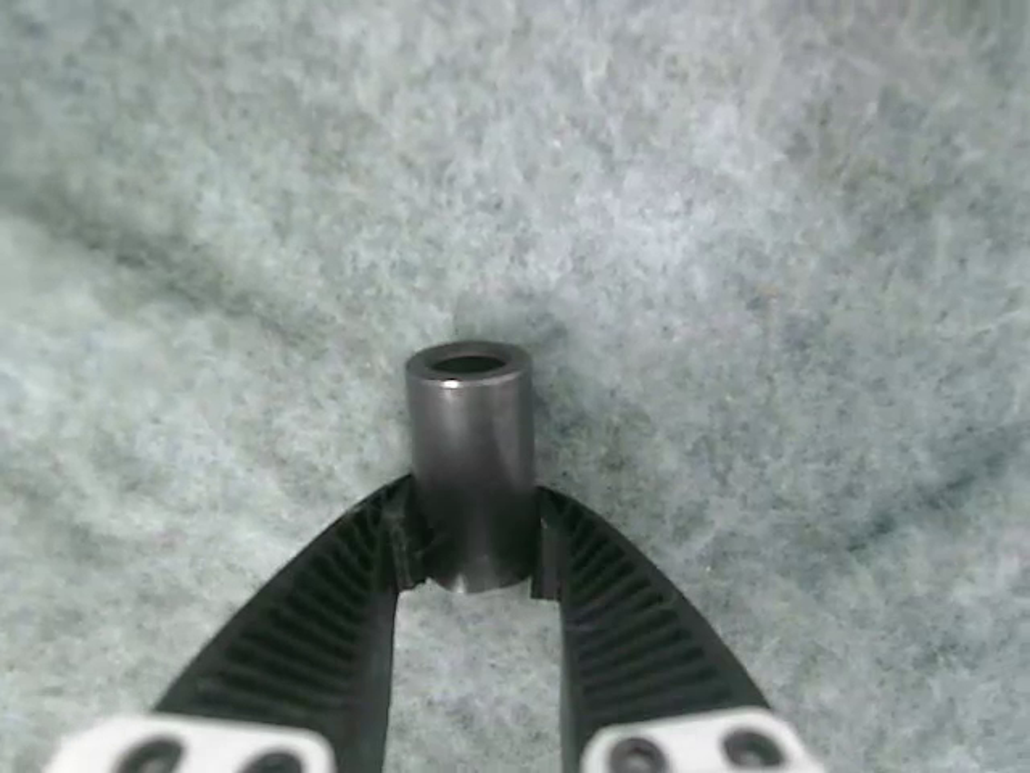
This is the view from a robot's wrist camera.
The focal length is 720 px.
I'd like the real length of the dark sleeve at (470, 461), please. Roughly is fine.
around 4 centimetres
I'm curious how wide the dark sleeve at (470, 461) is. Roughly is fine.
around 2 centimetres
